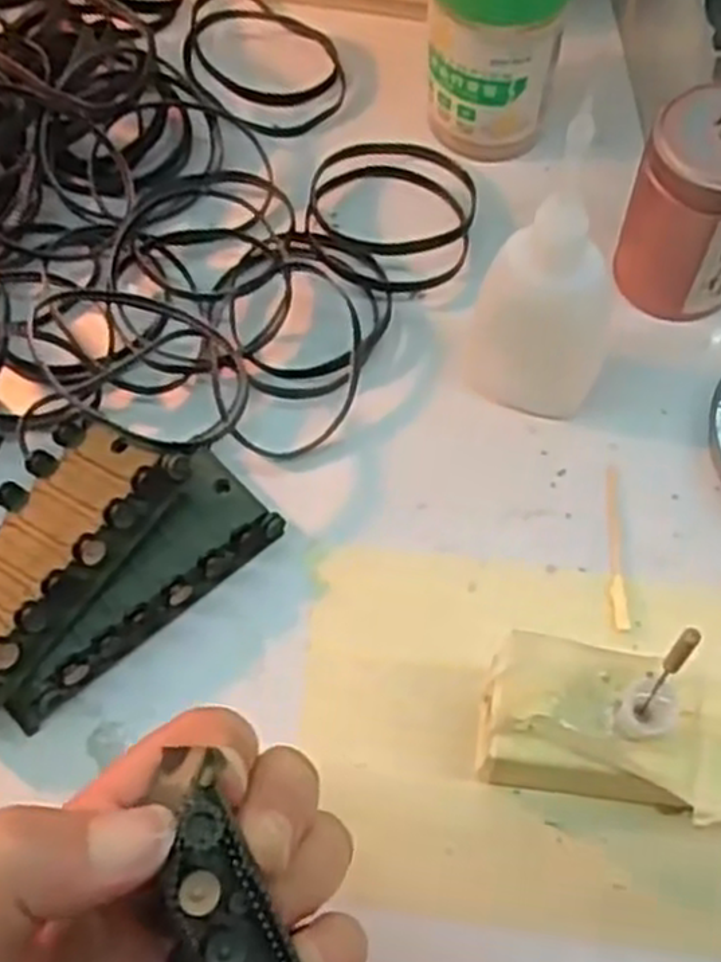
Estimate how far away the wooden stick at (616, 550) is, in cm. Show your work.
Opposite edges: (607, 466), (623, 635)
True size ≈ 5.5 cm
Size in pixels = √((623 - 607)² + (635 - 466)²) = 170 px
Focal length ≈ 990 px
Depth = focal length · true size / size in pixels = 990 · 5.5 / 170 = 32.0 cm
